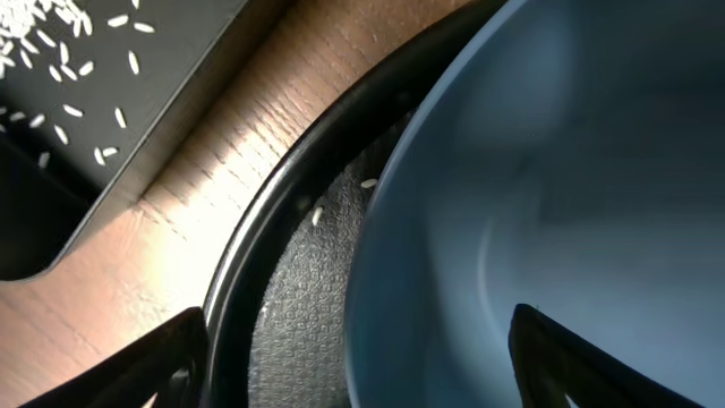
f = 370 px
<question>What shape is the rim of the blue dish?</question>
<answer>The rim of the blue dish is curved, like part of a circle.</answer>
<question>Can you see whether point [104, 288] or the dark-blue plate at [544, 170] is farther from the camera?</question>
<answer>point [104, 288]</answer>
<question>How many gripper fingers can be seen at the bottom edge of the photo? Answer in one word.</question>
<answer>Two</answer>
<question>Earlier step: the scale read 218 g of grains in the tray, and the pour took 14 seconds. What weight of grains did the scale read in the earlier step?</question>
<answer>The scale read 218 g.</answer>
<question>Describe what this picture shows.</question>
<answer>A gripper is held over a blue dish sitting in a dark textured pan on a wooden surface, with small white grains scattered in a dark tray at the upper left.</answer>
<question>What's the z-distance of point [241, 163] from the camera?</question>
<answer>13.6 cm</answer>
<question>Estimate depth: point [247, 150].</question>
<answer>13.4 cm</answer>
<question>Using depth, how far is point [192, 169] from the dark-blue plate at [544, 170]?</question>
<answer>12.2 cm</answer>
